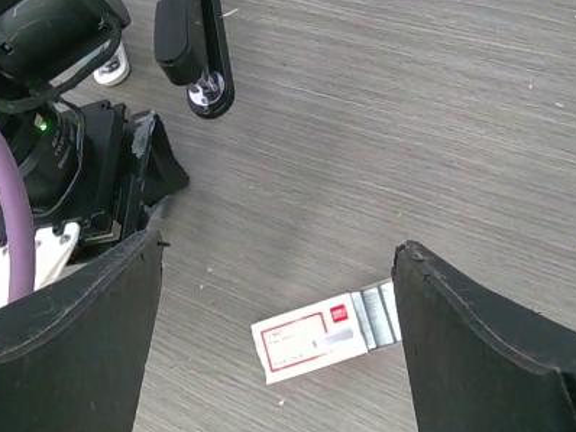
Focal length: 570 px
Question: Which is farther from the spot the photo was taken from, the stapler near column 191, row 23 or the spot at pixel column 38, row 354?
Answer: The stapler near column 191, row 23.

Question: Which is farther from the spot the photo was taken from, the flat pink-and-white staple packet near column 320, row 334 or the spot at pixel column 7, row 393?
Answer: The flat pink-and-white staple packet near column 320, row 334.

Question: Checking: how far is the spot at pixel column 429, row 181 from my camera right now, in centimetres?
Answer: 37 centimetres.

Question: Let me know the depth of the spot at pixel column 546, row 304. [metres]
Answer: 0.34 metres.

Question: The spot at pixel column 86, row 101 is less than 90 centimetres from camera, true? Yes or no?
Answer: Yes.

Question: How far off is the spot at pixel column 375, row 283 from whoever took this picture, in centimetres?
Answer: 36 centimetres.

